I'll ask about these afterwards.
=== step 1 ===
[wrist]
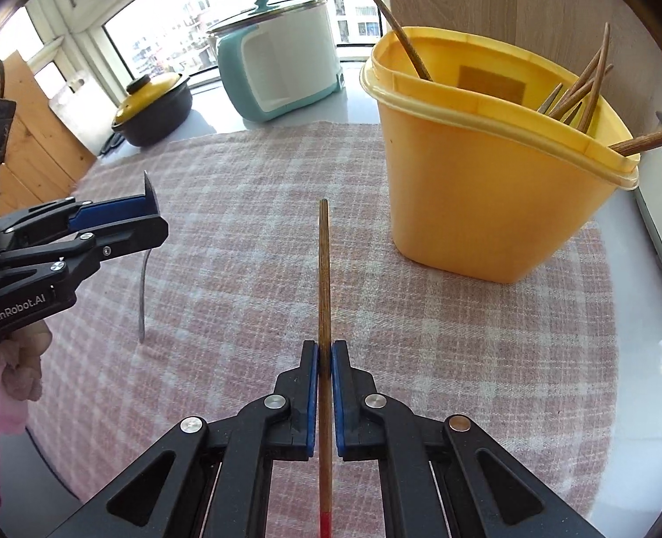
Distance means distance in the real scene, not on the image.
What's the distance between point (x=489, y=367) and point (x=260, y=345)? 16.4 centimeters
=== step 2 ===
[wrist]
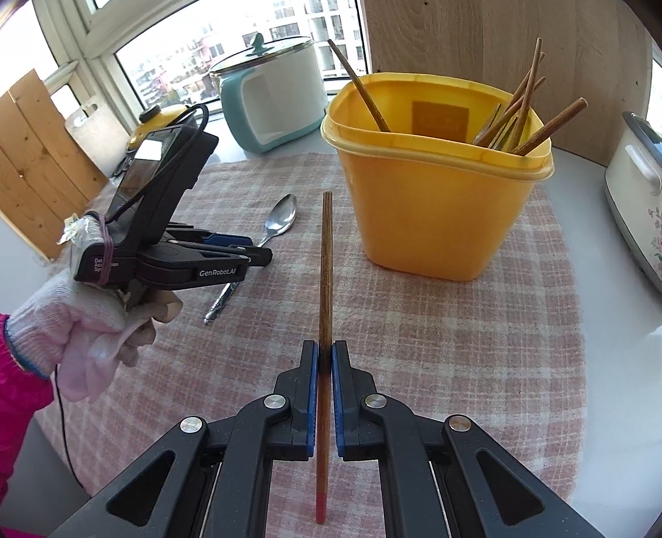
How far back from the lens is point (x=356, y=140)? About 13.0 centimeters from the camera.
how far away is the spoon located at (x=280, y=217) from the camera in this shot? Estimated at 29.6 centimeters.
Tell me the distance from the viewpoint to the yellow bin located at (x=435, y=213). Depth: 15.6 centimeters.
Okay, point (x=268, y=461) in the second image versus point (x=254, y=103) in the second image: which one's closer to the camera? point (x=268, y=461) in the second image
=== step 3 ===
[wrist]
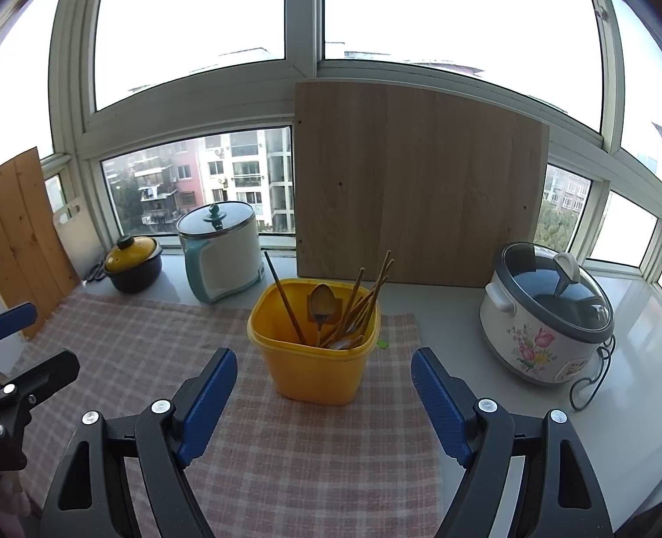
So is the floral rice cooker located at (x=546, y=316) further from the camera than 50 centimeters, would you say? No.
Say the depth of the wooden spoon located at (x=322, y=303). Estimated at 33.9 centimeters.
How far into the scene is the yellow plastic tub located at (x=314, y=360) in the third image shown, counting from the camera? Roughly 27.0 centimeters from the viewpoint.
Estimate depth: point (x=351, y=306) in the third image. About 33.7 centimeters from the camera.
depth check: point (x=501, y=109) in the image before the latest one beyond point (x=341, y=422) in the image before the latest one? Yes.
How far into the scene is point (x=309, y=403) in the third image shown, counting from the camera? Looks like 34.8 centimeters.
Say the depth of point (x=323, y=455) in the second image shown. About 10.9 centimeters.
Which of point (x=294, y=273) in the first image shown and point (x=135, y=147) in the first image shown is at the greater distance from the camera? That would be point (x=135, y=147) in the first image shown.
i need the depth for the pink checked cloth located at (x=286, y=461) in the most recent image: Around 27.3 centimeters.
